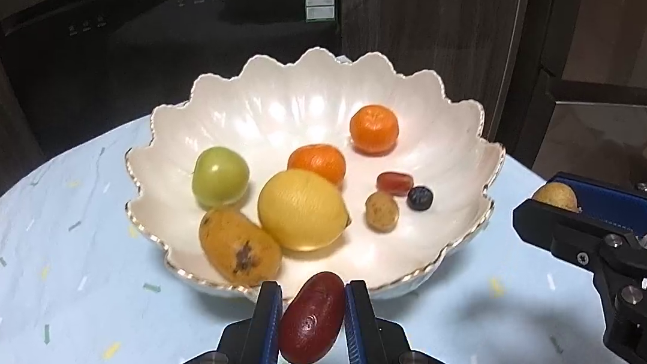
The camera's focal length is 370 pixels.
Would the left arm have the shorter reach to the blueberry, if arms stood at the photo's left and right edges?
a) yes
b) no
b) no
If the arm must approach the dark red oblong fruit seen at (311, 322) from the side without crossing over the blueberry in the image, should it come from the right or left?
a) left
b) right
a) left
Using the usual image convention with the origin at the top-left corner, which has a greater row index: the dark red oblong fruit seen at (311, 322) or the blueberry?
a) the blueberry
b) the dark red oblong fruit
b) the dark red oblong fruit
